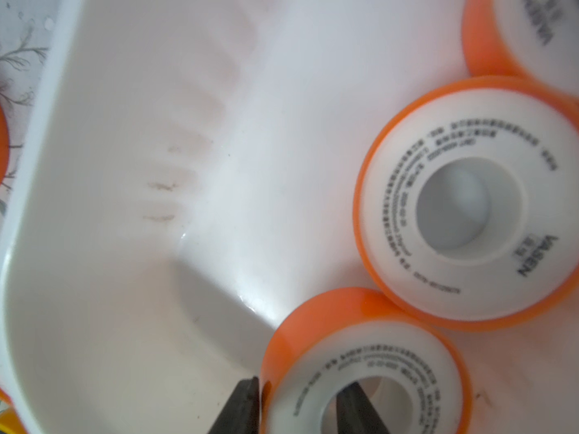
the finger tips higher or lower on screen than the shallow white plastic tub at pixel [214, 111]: lower
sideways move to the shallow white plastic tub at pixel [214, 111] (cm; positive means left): 4
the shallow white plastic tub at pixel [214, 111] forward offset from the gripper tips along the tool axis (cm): 6
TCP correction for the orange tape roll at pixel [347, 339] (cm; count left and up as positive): (-1, 3)
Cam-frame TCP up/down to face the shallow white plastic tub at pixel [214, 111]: up
